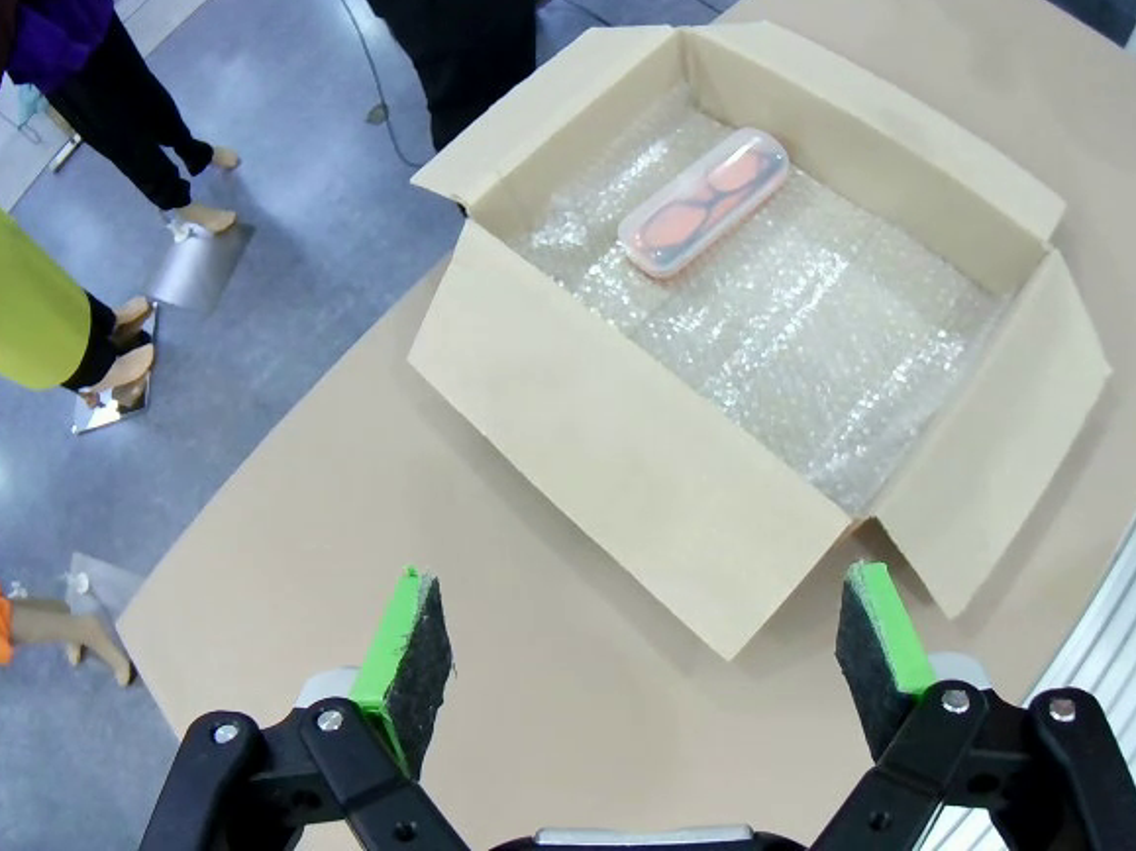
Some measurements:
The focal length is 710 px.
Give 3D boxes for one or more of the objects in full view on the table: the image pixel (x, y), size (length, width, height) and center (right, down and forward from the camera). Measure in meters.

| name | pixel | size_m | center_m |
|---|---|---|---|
| cardboard box | [695, 508] | [0.529, 0.447, 0.105] | [0.136, -0.116, 0.500] |

